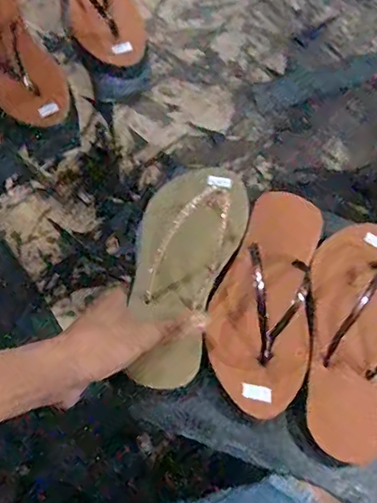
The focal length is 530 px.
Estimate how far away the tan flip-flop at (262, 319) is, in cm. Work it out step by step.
Endpoints: (272, 191), (250, 418)
Physical span ~ 21.3 cm
Span in pixels = sqrt((272 - 250)**2 + (418 - 191)**2) = 228 px
Distance from the camera = focal length * physical span / span in pixels = 530 * 21.3 / 228 = 49.5 cm
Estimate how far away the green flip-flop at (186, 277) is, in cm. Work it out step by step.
Endpoints: (212, 168), (139, 385)
Physical span ~ 21.1 cm
Span in pixels = sqrt((212 - 139)**2 + (385 - 168)**2) = 229 px
Distance from the camera = focal length * physical span / span in pixels = 530 * 21.1 / 229 = 48.8 cm
